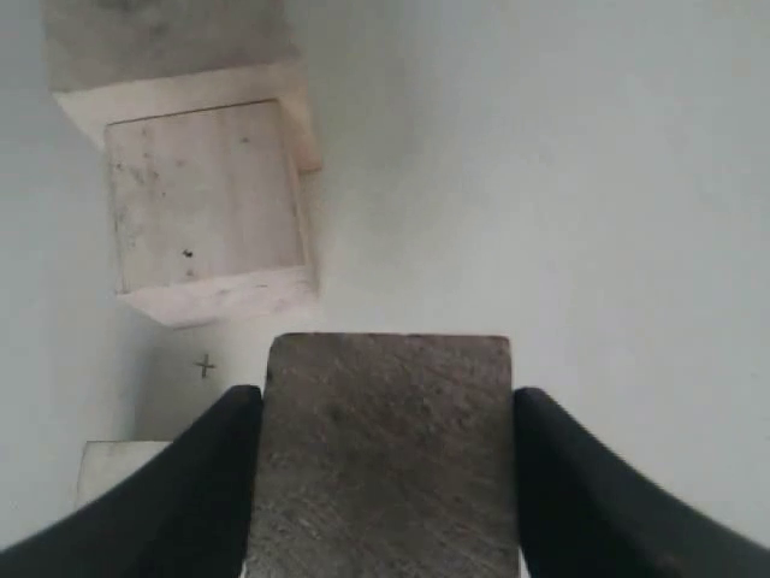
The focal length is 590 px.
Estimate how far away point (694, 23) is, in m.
0.289
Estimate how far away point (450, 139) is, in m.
0.269
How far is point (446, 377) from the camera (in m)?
0.102
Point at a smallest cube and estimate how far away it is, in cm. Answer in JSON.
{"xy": [209, 216], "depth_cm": 19.1}
